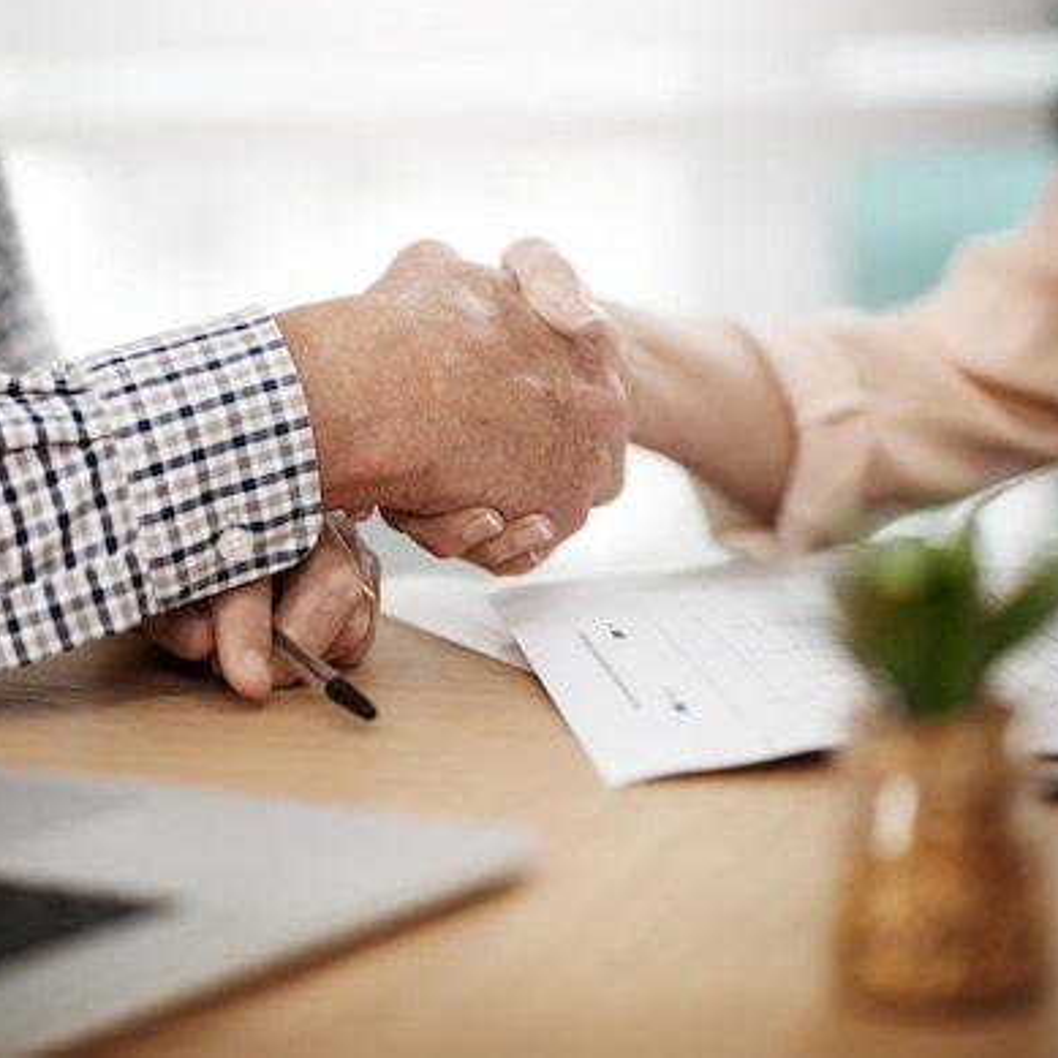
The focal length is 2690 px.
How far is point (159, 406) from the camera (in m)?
0.940
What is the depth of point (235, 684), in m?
0.938
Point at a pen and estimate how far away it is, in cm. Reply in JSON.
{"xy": [325, 675], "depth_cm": 92.2}
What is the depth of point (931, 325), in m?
1.320
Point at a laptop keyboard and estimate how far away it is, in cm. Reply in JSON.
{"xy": [9, 917], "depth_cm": 69.7}
